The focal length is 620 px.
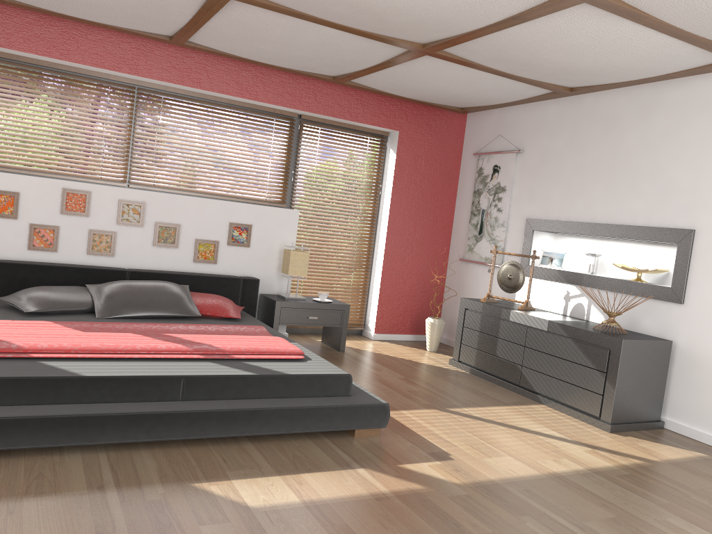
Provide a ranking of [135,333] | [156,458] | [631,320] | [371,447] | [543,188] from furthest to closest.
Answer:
[543,188] → [631,320] → [135,333] → [371,447] → [156,458]

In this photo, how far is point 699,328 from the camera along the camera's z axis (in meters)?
4.09

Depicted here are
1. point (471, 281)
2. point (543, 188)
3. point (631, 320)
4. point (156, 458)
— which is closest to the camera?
point (156, 458)

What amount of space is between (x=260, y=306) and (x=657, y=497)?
347 centimetres

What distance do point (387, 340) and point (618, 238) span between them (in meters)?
2.44

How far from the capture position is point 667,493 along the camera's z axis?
3041mm

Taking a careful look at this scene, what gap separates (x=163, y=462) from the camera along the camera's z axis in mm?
2694

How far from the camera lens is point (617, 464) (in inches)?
133

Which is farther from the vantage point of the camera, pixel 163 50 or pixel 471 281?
pixel 471 281

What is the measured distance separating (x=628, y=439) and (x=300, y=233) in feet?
11.0

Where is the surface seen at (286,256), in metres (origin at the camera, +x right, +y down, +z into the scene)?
(-0.60, -0.09, 5.37)

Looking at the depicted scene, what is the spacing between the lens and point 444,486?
280cm

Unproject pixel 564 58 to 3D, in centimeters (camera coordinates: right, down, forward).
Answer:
(130, -131, 386)

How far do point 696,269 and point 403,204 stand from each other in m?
2.84

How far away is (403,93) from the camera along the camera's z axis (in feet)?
18.1

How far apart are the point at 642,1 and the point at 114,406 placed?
3155mm

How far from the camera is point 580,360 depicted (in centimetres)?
423

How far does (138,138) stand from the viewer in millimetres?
5221

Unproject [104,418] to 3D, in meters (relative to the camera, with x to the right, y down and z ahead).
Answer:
(-1.09, 0.66, 2.67)

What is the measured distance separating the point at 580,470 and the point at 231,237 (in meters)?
3.36

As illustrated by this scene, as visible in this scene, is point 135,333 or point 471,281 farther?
point 471,281

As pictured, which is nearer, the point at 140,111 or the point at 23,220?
the point at 23,220

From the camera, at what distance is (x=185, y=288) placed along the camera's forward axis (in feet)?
15.4
